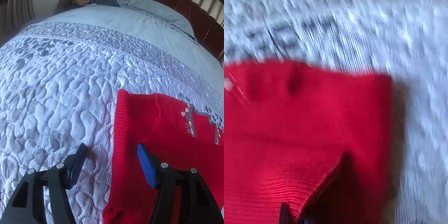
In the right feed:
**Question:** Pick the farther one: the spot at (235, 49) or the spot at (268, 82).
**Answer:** the spot at (235, 49)

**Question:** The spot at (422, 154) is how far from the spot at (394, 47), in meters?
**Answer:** 0.108 m

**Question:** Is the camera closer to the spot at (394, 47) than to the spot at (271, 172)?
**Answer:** no

